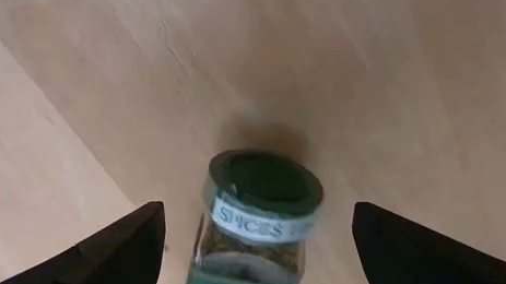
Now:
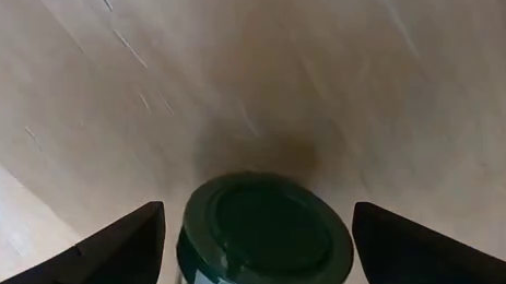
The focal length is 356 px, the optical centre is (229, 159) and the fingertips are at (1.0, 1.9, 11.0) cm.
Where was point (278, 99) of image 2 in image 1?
[275, 99]
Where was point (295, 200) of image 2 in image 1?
[285, 167]
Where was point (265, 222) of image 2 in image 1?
[262, 177]
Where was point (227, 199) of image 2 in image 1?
[237, 161]
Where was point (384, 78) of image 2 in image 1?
[347, 85]
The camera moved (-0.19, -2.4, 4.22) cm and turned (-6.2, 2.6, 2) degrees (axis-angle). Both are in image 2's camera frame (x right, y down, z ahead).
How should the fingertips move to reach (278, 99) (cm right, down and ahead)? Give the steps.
In image 1: (275, 99)
Lens distortion: small
Without the rotation = (275, 99) rotated by (6.2, -2.6, -2) degrees = (257, 58)
Shift in y = 58 − 99 = -41 px
Pixels from centre = 58 − 159 = -101 px
Depth = (focal length × move down − pixels from centre × move ahead) / shift = (356 × (-2.4) − (-101) × 4.22) / (-41) = (-854.4 − (-426.22)) / (-41) = -428.18 / (-41) = 10.4 cm
Right of the camera = (x − centre x) × depth / focal length = (278 − 229) × 10.4 / 356 = 1.4 cm
Down from the camera = (y − centre y) × depth / focal length = (99 − 159) × 10.4 / 356 = -1.8 cm
From the fingertips = (right, down, depth) − fingertips = (1.4, -1.8, 10.4) − (1.0, 1.9, 11.0) = (0.4, -3.7, -0.6) cm
Is that point where the fingertips would close? no
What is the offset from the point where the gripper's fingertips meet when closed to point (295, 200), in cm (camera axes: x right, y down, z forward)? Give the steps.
In image 1: (285, 167)
Lens distortion: small
Without the rotation = (285, 167) rotated by (6.2, -2.6, -2) degrees = (268, 127)
Shift in y = 127 − 200 = -73 px
Pixels from centre = 127 − 159 = -32 px
Depth = (focal length × move down − pixels from centre × move ahead) / shift = (356 × (-2.4) − (-32) × 4.22) / (-73) = (-854.4 − (-135.04)) / (-73) = -719.36 / (-73) = 9.9 cm
Right of the camera = (x − centre x) × depth / focal length = (295 − 229) × 9.9 / 356 = 1.8 cm
Down from the camera = (y − centre y) × depth / focal length = (200 − 159) × 9.9 / 356 = 1.1 cm
From the fingertips = (right, down, depth) − fingertips = (1.8, 1.1, 9.9) − (1.0, 1.9, 11.0) = (0.8, -0.8, -1.1) cm
Is that point where the fingertips would close? maybe
